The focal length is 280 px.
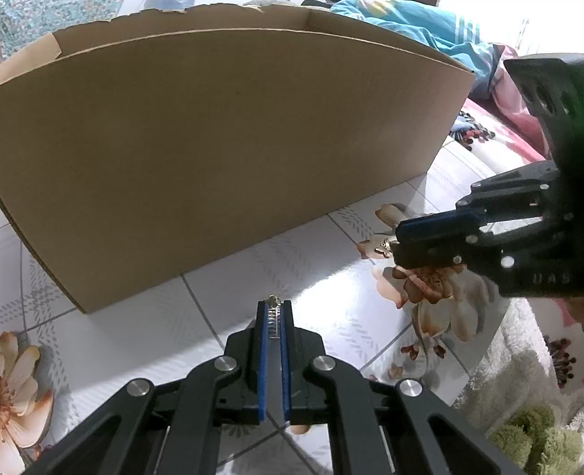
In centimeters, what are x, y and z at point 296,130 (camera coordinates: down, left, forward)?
(-4.3, -0.2, 10.6)

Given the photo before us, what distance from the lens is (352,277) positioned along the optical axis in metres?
0.157

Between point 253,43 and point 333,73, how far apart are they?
0.037 meters

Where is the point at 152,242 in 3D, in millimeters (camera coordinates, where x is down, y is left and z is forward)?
(2, 57, 105)

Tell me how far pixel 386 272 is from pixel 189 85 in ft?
0.477

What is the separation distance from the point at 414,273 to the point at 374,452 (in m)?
0.138

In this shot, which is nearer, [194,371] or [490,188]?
[194,371]

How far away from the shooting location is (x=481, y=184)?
0.530ft

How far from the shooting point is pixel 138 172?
0.253 ft

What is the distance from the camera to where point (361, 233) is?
181mm

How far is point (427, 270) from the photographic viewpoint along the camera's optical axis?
171 mm

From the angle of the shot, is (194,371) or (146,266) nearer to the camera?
(194,371)

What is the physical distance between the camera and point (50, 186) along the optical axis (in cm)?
5.8

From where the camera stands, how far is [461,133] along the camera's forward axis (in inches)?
12.49

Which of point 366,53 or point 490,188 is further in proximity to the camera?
point 490,188

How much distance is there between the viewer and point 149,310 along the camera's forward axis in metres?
0.120

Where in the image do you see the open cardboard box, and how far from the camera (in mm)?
(200, 148), 85 mm

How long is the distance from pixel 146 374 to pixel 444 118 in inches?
10.13
